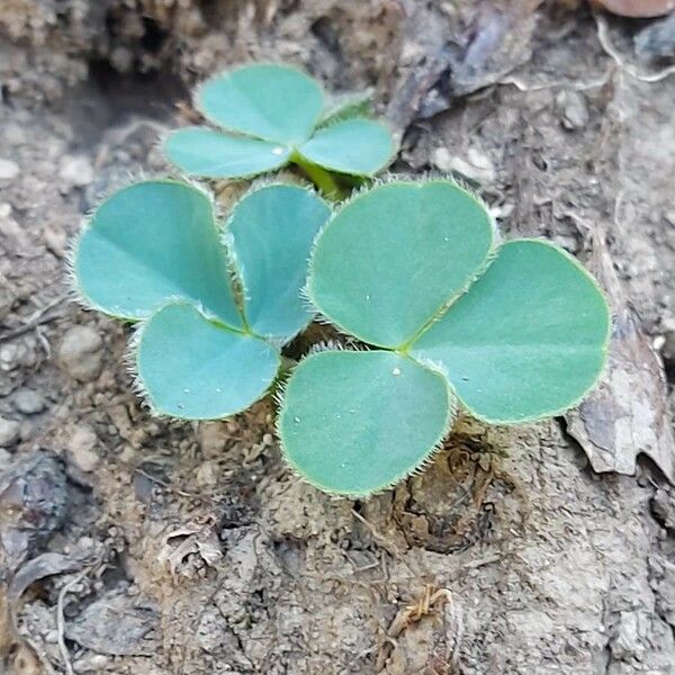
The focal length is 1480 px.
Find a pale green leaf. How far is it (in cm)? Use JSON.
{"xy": [521, 336], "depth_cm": 10.6}
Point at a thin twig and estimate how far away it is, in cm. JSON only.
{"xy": [557, 83], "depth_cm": 13.1}
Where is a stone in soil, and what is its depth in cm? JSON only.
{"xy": [81, 353], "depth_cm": 12.0}
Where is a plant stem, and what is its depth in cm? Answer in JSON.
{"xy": [320, 178], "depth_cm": 12.5}
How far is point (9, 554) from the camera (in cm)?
11.3
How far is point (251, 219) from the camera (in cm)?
11.5
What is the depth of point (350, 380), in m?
0.11
